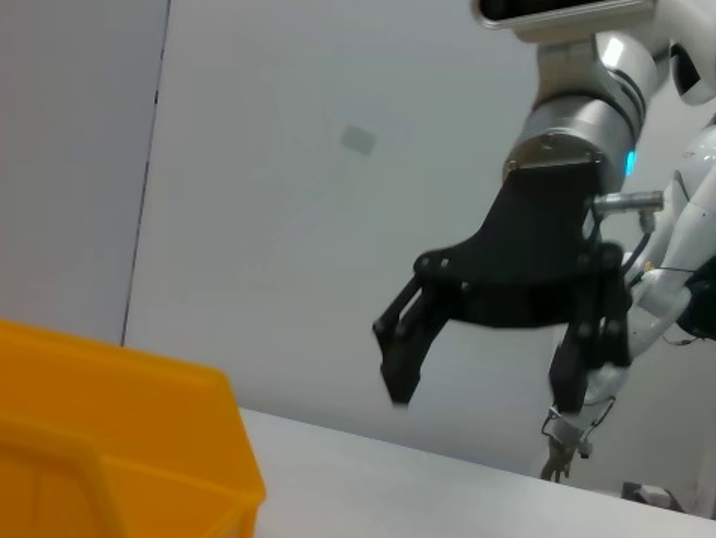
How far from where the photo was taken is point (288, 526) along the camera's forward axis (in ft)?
2.02

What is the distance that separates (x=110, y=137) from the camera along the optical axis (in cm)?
78.7

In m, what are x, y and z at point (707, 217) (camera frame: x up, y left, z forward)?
(0.104, -0.692, 1.852)

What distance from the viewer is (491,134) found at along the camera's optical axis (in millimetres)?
821

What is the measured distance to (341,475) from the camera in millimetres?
727

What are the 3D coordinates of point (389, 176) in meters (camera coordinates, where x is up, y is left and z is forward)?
(0.085, -0.029, 0.838)

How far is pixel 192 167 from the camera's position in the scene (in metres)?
0.86

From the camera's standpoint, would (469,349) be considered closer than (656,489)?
Yes

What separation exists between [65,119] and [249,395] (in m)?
0.32

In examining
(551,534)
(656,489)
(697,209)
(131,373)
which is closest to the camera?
(131,373)

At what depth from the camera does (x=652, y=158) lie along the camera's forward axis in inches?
96.86

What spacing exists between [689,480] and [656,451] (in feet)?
0.36

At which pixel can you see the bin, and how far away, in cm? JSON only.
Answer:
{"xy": [50, 401], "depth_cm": 51.8}

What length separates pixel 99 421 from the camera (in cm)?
51.2

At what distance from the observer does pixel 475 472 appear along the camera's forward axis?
31.05 inches

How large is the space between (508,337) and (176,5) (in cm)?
43.5

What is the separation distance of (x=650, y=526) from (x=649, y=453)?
1862 mm

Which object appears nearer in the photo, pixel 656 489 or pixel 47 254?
pixel 47 254
